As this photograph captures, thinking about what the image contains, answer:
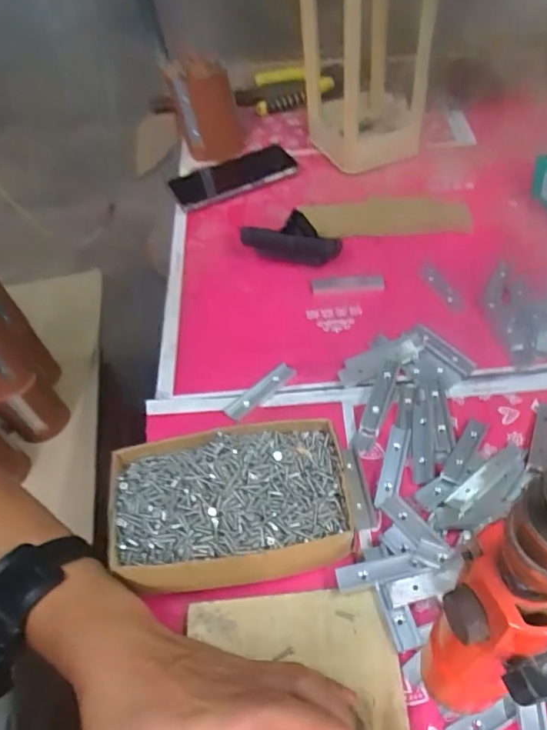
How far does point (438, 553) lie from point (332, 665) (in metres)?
0.109

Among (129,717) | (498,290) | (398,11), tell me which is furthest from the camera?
(398,11)

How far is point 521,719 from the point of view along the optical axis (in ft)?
0.945

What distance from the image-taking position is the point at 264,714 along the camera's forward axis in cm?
24.9

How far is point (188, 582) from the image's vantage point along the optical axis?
0.352 metres

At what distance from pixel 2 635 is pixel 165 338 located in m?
0.292

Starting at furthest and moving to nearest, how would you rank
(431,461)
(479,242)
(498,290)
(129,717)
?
1. (479,242)
2. (498,290)
3. (431,461)
4. (129,717)

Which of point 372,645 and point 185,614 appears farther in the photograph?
point 185,614

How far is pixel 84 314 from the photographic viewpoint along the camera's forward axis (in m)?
0.989

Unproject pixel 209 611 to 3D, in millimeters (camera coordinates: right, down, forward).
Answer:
(-46, 180, 366)

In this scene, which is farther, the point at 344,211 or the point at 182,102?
the point at 182,102

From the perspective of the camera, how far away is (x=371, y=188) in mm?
728

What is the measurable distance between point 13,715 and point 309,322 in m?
0.432

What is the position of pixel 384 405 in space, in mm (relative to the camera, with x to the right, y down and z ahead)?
(103, 39, 473)

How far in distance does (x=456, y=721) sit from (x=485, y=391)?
0.955 feet

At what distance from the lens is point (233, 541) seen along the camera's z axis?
356 millimetres

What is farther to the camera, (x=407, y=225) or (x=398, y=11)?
(x=398, y=11)

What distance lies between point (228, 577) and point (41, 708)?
0.655ft

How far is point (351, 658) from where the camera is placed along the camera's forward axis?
33.1cm

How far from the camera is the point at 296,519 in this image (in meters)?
0.364

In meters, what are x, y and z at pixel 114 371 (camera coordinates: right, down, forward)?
(-0.430, 0.035, 1.564)

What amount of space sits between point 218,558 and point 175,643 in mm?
59

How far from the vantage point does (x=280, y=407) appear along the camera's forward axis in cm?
50.3
